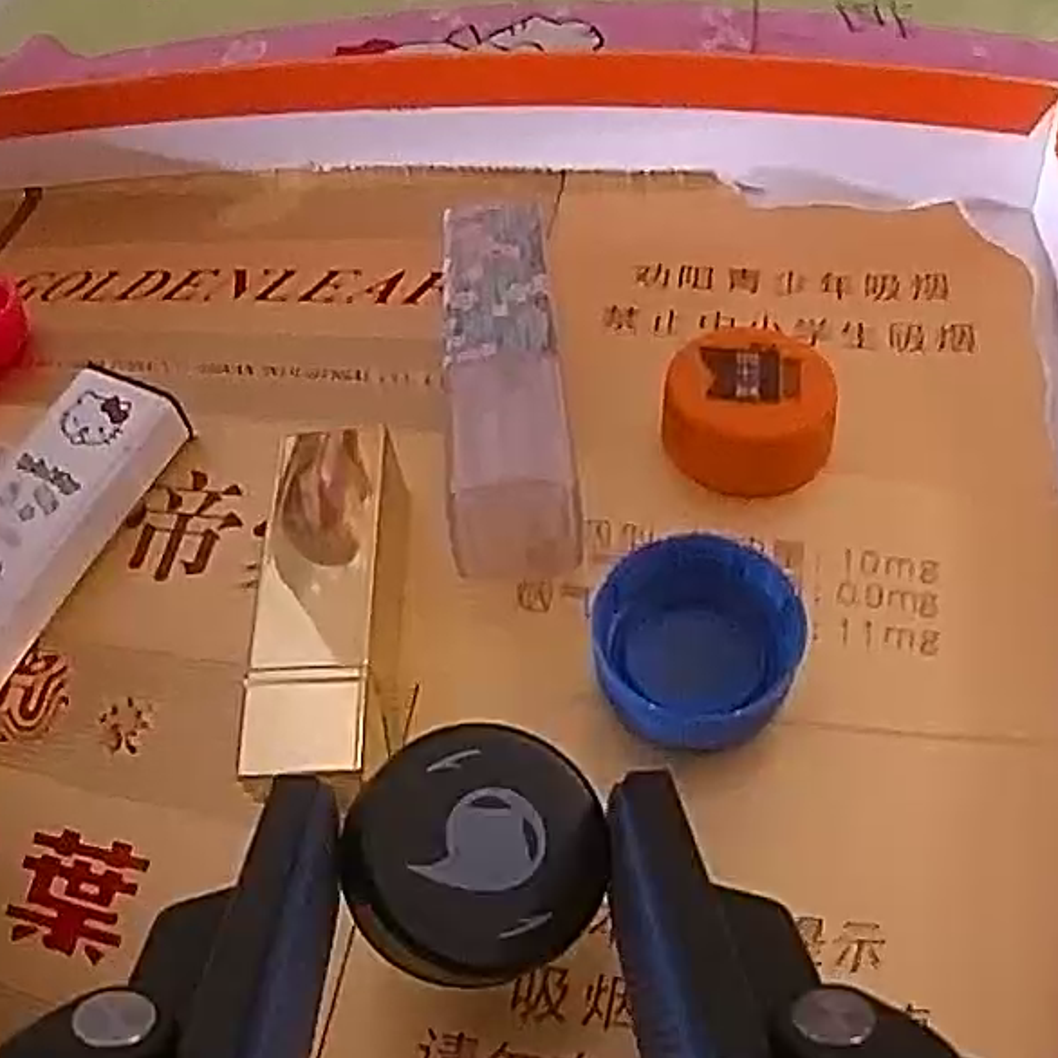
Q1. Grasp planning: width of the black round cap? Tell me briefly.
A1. That'd be about 2.9 centimetres.

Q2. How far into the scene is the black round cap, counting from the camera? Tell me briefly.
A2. The black round cap sits about 11.1 centimetres away.

